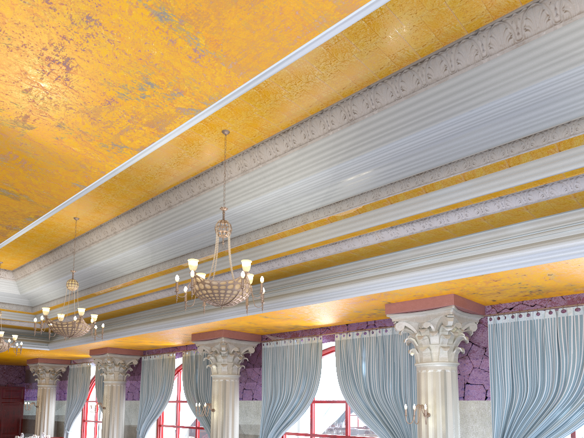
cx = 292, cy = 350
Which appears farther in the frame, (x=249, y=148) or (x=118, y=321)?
(x=118, y=321)

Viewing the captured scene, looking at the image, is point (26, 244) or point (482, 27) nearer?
point (482, 27)

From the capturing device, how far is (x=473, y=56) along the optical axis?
167 inches

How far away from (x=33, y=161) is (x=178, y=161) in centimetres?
368

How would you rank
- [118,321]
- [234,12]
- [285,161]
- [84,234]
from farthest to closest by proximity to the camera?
1. [118,321]
2. [84,234]
3. [285,161]
4. [234,12]

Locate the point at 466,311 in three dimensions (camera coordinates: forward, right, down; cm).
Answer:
(689, 247, -55)

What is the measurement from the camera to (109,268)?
9648mm

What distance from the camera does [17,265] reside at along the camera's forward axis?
11.3 metres

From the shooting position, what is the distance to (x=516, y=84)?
163 inches

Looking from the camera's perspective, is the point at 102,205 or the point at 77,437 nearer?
the point at 102,205

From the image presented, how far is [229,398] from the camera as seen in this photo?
393 inches

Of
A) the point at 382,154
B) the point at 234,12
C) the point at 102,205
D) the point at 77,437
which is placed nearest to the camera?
the point at 234,12

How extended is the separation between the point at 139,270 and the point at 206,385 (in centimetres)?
338

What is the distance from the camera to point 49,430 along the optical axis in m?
16.4

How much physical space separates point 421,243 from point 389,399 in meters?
2.87

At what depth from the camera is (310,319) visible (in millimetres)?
8438

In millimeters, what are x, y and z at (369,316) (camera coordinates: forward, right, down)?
(8184, 1295, -561)

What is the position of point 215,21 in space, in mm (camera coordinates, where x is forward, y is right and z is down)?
(1876, -292, -1261)

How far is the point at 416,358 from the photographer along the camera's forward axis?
23.2 feet

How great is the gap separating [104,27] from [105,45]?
103 mm

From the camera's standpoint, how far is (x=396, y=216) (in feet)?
18.4

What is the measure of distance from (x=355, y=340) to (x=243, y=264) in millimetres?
3888

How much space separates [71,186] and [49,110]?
0.91 meters
